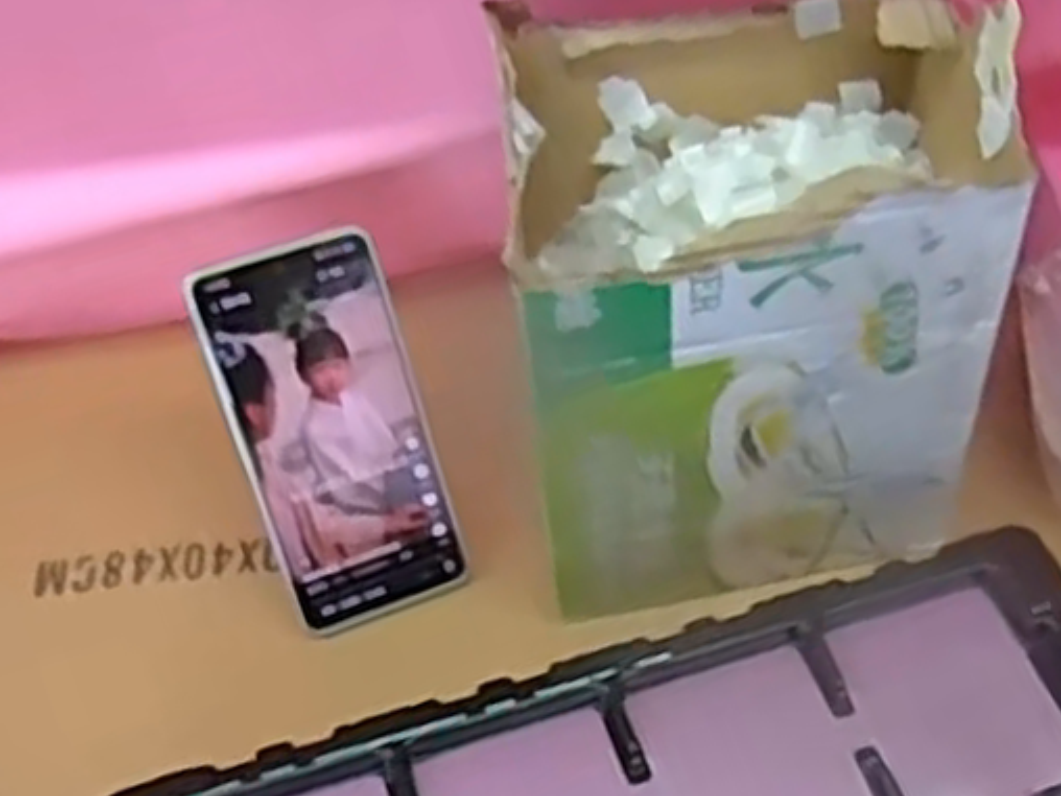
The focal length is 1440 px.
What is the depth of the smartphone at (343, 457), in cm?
61.8
